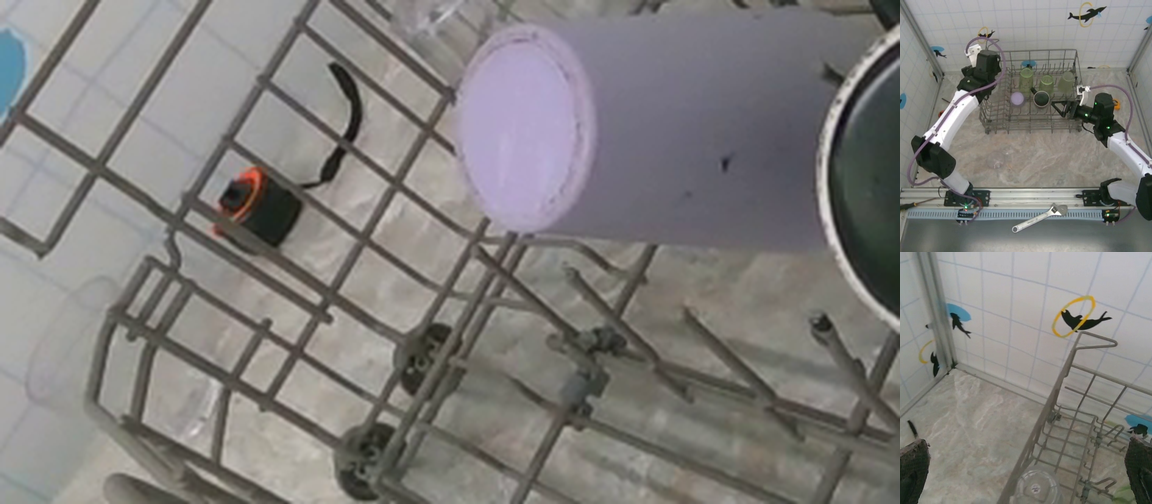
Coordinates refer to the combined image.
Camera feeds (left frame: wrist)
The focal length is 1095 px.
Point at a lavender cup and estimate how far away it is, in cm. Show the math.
Location: (666, 129)
Edges: (654, 242), (666, 11)
Apparent size = sqrt((666 - 654)**2 + (242 - 11)**2) = 231 px
True size ~ 6.6 cm
Distance = focal length * true size / apparent size = 1095 * 6.6 / 231 = 31.3 cm
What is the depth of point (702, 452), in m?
0.389
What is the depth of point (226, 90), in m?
0.846
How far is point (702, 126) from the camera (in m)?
0.293
